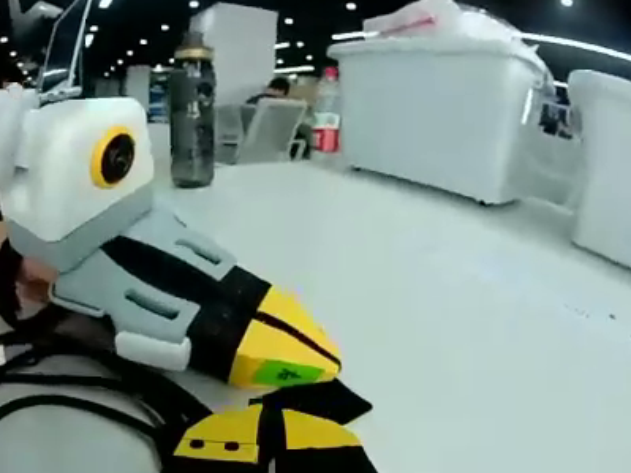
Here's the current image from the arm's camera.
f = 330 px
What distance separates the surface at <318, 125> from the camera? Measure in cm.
69.0 cm

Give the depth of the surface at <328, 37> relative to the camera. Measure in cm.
481.3 cm

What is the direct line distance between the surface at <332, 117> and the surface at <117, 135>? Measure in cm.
61.5 cm

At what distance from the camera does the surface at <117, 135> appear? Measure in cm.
11.3 cm

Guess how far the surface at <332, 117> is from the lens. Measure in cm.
67.9 cm

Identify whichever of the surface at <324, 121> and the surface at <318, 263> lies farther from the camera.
The surface at <324, 121>

